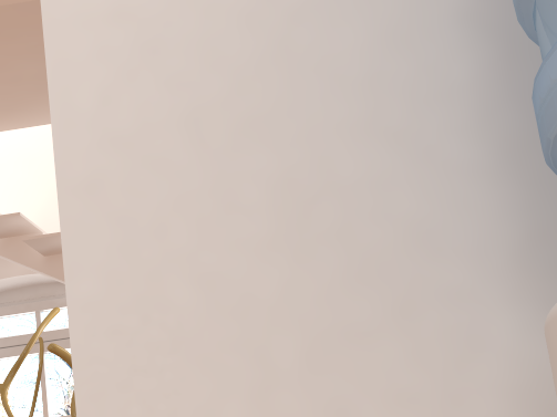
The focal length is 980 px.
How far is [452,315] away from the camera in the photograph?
0.79 m

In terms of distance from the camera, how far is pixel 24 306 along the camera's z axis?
7824 mm

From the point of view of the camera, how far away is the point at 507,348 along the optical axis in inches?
30.5

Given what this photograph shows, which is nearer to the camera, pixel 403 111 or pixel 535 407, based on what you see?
pixel 535 407

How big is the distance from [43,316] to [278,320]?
30.1ft

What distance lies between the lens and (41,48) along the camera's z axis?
18.1 feet

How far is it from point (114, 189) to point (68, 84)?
0.11 m

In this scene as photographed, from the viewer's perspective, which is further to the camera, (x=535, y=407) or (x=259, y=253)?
(x=259, y=253)

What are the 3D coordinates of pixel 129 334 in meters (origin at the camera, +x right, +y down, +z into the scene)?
(-0.12, 0.10, 0.81)

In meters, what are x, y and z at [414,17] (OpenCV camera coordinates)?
(0.12, -0.16, 0.86)

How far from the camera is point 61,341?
25.3 feet

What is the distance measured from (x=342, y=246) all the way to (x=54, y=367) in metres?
9.07

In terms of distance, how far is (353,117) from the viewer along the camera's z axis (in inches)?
33.1

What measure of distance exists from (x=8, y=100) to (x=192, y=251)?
5.56m

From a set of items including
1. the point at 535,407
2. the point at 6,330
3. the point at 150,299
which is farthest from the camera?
the point at 6,330

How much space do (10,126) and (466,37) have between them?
5974mm

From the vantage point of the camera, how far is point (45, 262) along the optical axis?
686cm

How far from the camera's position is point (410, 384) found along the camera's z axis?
0.77 m

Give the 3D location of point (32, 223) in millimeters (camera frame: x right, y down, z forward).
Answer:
(-1667, 110, 6730)

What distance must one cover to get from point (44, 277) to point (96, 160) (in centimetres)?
704

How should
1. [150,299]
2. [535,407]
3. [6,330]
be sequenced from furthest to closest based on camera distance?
[6,330] > [150,299] > [535,407]

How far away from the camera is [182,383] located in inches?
31.2

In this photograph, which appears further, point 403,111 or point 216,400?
point 403,111
